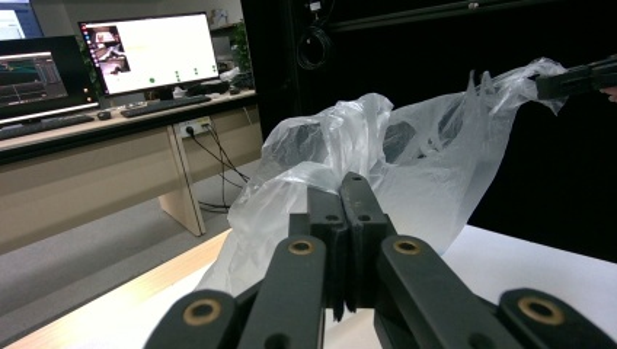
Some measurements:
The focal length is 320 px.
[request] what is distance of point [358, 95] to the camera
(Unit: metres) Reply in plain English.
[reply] Roughly 1.28 m from the viewpoint.
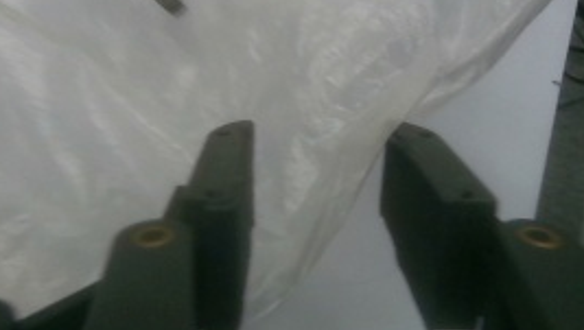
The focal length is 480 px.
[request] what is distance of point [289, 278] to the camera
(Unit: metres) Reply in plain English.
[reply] Roughly 0.14 m from the viewpoint.
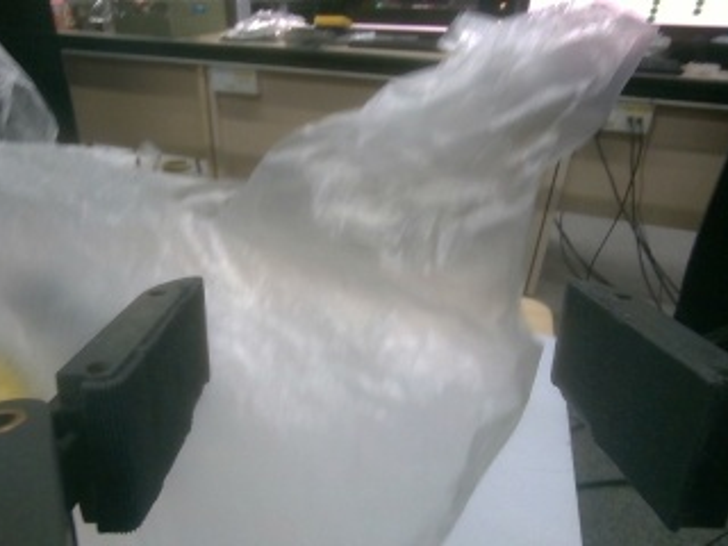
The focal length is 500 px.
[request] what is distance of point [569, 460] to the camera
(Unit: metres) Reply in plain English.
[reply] Roughly 0.34 m from the viewpoint.
